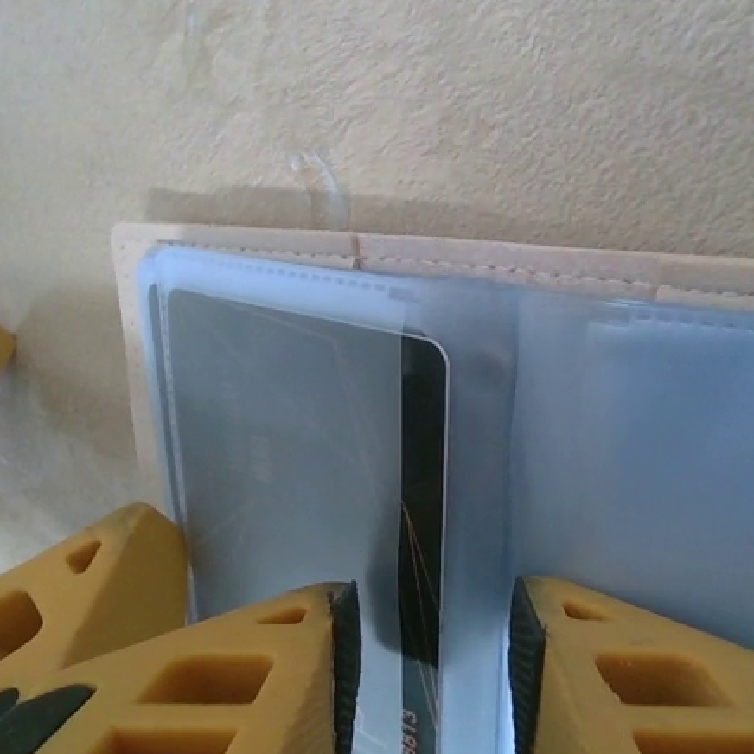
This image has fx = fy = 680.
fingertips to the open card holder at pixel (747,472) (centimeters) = 4.6
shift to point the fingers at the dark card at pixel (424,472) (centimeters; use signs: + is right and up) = (-0.2, 2.1)
